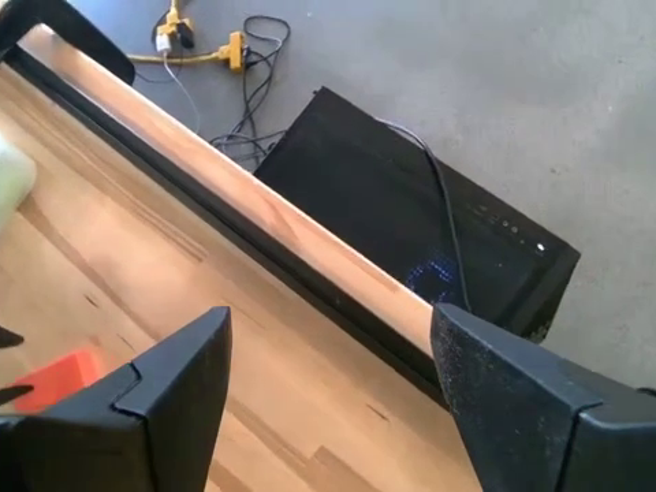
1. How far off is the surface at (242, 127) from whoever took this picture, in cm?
Approximately 130.5cm.
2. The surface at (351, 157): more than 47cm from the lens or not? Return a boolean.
True
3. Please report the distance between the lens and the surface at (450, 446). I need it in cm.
Approximately 28.2cm.
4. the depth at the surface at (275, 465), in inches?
Approximately 11.6in.
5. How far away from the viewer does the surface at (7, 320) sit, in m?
Approximately 0.344m.
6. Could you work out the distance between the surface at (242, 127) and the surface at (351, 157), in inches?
Approximately 27.7in.
